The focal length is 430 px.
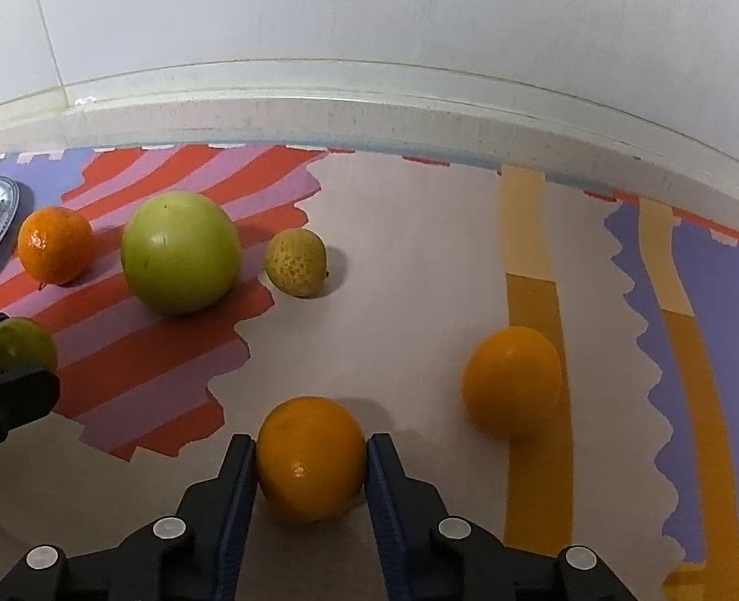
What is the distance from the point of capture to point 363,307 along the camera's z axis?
17.4 centimetres

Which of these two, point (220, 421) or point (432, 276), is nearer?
point (220, 421)

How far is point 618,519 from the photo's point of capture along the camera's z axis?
0.116m

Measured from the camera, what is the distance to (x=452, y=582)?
6.7 centimetres

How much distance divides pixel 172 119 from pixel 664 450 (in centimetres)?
31.6

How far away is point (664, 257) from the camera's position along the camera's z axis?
0.206 m

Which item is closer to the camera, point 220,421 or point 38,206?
point 220,421

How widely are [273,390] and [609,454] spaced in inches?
4.89

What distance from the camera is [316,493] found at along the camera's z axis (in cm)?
10.0

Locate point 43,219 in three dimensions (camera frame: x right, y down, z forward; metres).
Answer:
(-0.151, -0.042, 0.160)

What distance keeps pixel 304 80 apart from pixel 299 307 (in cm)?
14.2

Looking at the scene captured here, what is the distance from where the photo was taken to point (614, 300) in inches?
7.29

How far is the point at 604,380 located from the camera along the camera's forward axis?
15.4 centimetres

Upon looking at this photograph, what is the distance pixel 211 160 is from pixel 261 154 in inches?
1.26

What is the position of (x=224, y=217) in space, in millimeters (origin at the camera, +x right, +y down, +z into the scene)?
(-55, -33, 160)

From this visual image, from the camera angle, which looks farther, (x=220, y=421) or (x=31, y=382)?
(x=220, y=421)

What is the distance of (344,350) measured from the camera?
0.159 m

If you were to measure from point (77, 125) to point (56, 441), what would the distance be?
245mm

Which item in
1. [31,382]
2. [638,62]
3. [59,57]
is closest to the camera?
[31,382]

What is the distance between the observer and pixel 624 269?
0.658 ft

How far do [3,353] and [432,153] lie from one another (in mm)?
225

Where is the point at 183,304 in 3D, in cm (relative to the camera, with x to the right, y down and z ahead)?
(-7.1, 0.1, 15.5)

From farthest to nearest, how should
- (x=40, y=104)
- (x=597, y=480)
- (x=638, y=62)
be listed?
(x=40, y=104)
(x=638, y=62)
(x=597, y=480)
